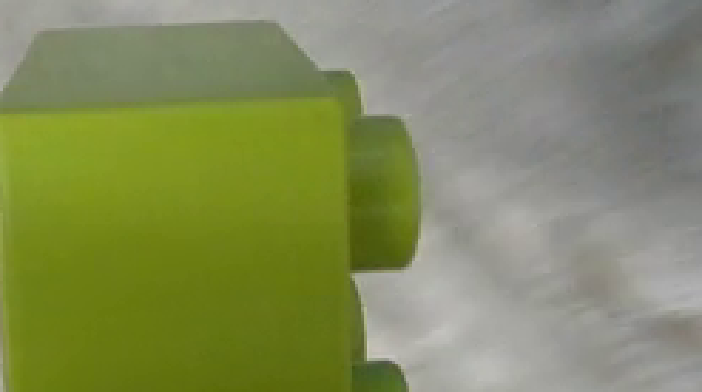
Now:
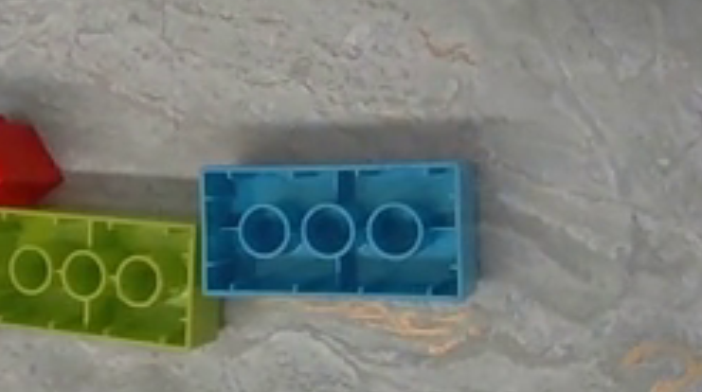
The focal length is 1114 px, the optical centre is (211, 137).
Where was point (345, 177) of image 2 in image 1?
out of view
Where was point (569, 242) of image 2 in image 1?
out of view
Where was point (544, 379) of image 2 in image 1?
out of view
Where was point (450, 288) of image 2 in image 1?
out of view
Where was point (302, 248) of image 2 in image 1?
out of view
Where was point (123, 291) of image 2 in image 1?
out of view
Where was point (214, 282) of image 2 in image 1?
out of view
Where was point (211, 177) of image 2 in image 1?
out of view
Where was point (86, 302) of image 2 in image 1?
out of view
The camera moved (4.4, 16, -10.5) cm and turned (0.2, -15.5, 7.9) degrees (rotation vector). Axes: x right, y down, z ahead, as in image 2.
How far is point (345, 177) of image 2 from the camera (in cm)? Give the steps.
In image 1: out of view, so can't triangulate
Depth by eye ≈ 26.8 cm
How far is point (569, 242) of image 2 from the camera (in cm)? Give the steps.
In image 1: out of view, so can't triangulate
Depth by eye ≈ 26.2 cm
